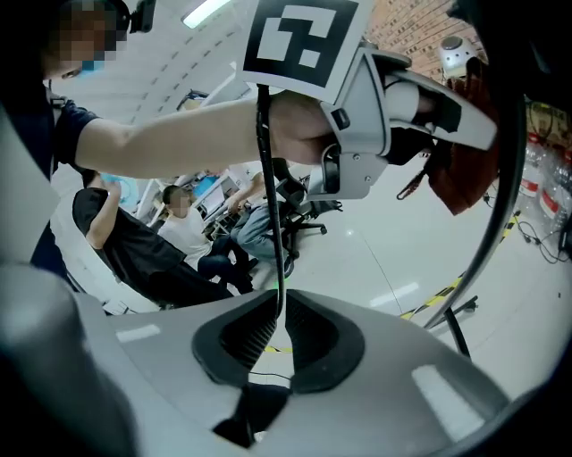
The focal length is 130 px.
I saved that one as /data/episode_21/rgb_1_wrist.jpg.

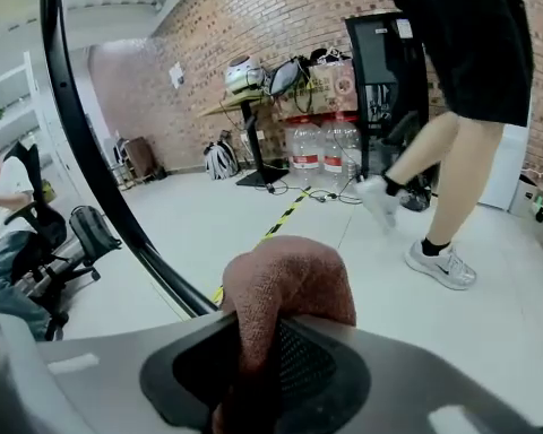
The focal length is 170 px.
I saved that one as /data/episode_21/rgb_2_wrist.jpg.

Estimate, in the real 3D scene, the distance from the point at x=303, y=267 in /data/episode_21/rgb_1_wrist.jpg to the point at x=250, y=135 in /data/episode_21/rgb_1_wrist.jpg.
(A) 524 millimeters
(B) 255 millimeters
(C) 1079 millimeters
(C) 1079 millimeters

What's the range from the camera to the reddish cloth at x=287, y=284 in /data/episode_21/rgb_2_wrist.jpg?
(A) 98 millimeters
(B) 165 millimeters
(A) 98 millimeters

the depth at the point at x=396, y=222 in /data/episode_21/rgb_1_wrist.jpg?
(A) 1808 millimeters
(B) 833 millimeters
(B) 833 millimeters

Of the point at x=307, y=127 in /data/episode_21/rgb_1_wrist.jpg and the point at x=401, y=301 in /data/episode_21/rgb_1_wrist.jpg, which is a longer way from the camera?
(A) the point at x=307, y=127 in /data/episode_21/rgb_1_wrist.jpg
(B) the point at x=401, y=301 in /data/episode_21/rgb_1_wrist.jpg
(B) the point at x=401, y=301 in /data/episode_21/rgb_1_wrist.jpg

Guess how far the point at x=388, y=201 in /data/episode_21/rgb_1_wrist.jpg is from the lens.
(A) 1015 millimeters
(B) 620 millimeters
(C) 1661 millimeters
(A) 1015 millimeters

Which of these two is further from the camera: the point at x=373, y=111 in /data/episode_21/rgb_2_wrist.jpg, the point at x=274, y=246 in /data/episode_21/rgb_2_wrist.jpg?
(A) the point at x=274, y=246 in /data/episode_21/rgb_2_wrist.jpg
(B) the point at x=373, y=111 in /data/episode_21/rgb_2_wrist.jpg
(B) the point at x=373, y=111 in /data/episode_21/rgb_2_wrist.jpg

